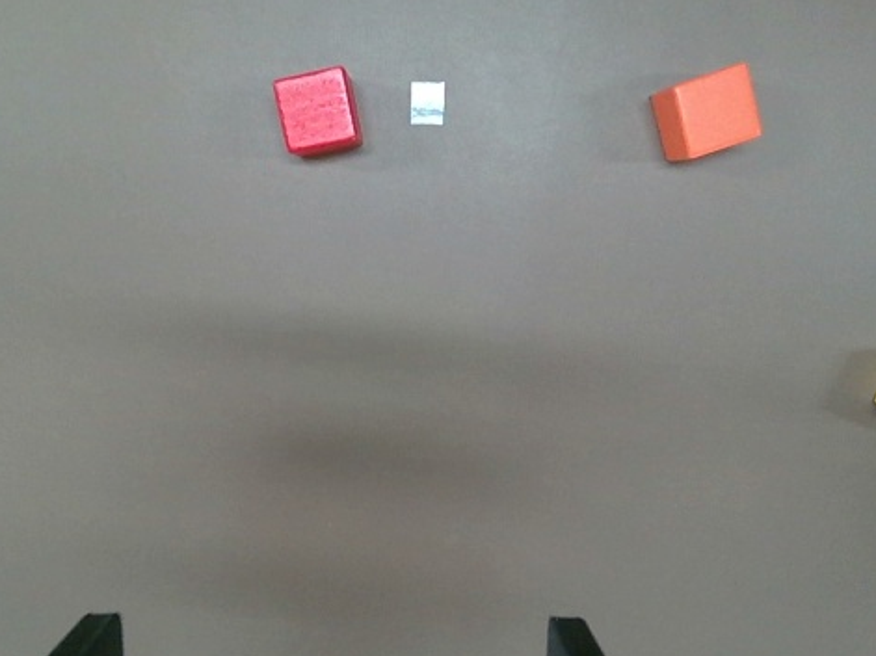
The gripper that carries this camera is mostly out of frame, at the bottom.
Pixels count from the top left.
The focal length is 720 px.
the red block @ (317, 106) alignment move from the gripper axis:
3.5 cm left, 20.6 cm up.
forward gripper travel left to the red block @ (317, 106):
34.3 cm.
